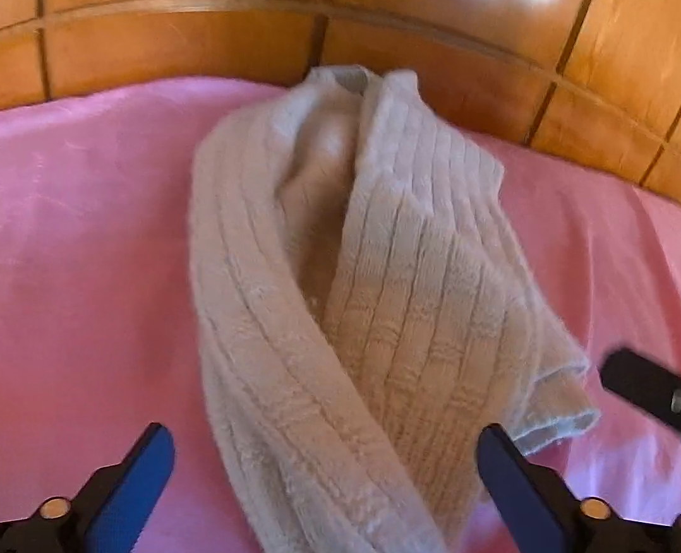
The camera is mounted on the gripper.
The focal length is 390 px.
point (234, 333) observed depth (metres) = 0.139
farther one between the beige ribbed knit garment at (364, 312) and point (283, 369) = beige ribbed knit garment at (364, 312)
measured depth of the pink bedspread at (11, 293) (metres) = 0.170
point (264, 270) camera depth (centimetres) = 16.2
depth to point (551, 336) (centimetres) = 18.9
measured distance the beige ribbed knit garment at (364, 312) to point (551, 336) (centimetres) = 10.7
